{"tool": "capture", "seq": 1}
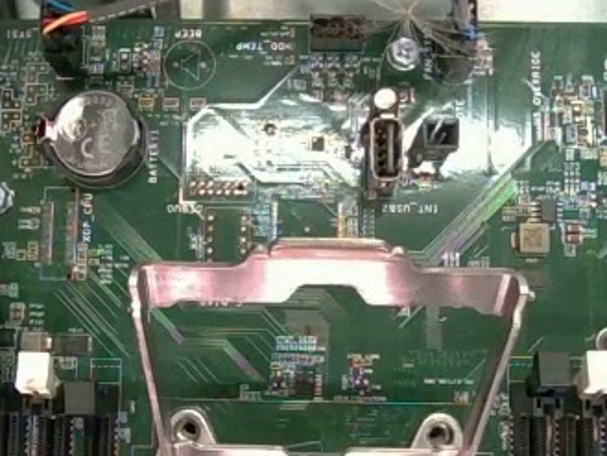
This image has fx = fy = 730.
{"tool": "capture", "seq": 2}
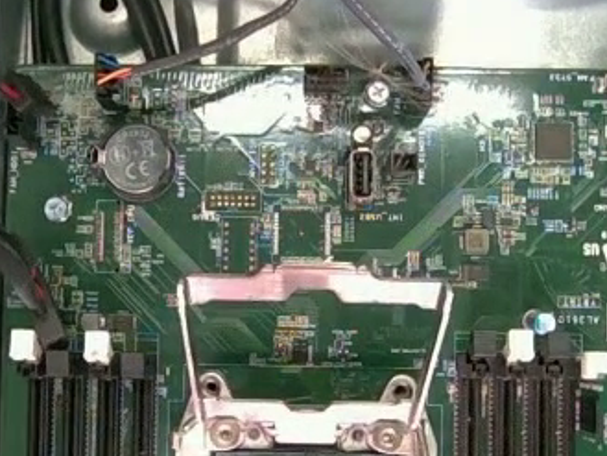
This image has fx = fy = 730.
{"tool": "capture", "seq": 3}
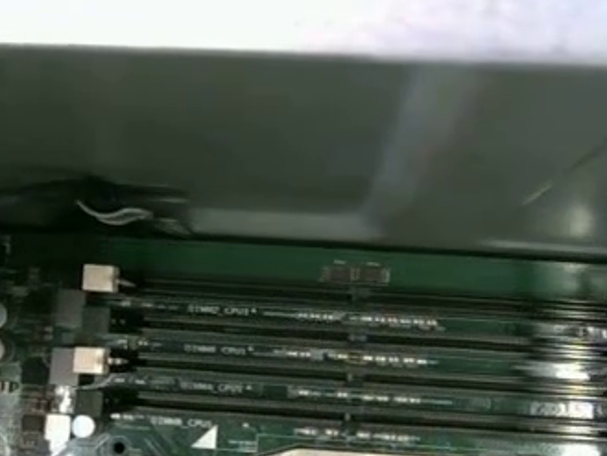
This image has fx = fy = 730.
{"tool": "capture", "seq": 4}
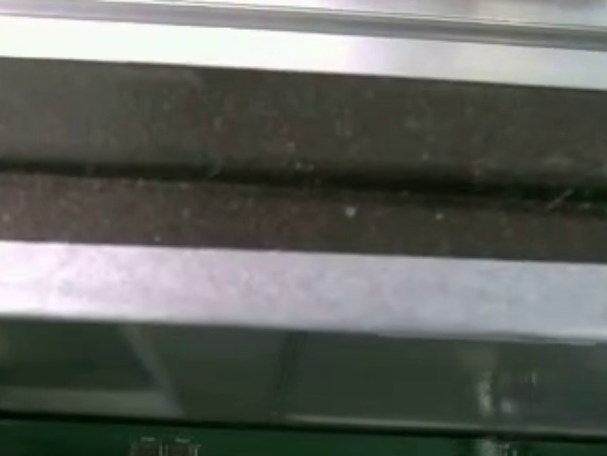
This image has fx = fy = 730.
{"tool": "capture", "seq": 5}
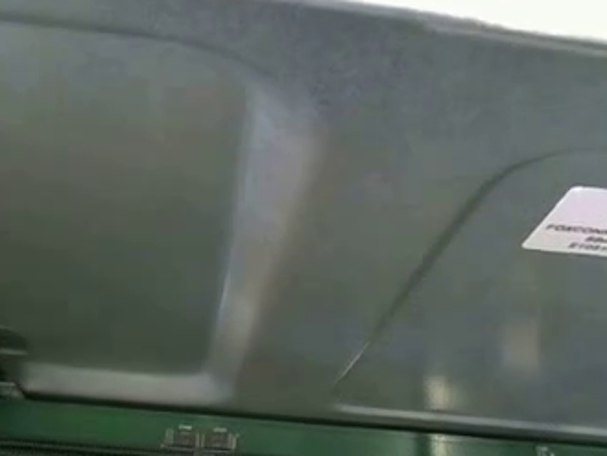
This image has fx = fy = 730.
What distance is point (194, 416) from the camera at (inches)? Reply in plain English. Roughly 7.0 inches from the viewpoint.
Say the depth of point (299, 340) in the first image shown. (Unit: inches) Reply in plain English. Roughly 6.4 inches.
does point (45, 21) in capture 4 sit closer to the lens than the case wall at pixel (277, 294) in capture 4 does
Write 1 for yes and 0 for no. 0
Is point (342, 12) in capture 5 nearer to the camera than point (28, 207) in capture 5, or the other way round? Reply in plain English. Point (342, 12) in capture 5, it seems.
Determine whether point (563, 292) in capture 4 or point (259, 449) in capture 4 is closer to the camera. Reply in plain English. Looks like point (563, 292) in capture 4.
